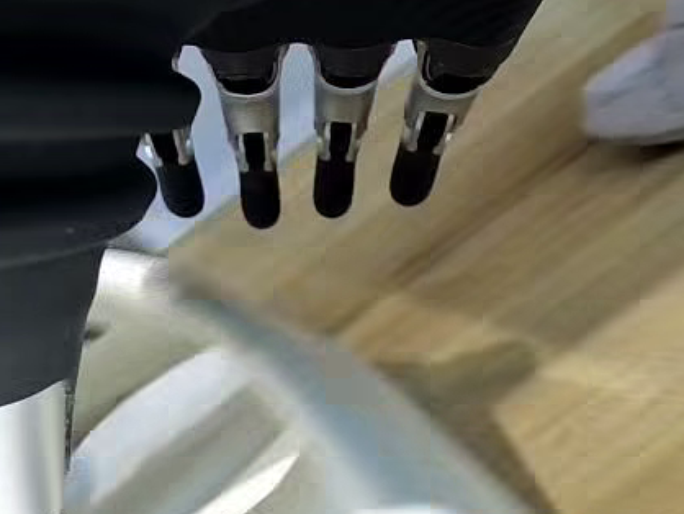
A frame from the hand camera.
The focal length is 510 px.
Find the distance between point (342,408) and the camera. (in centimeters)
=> 11.4 cm
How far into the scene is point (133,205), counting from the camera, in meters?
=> 0.059 m
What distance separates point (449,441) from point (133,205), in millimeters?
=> 101 mm
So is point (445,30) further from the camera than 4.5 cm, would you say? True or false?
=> True
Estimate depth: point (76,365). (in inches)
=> 2.7 in
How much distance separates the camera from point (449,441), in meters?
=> 0.129 m
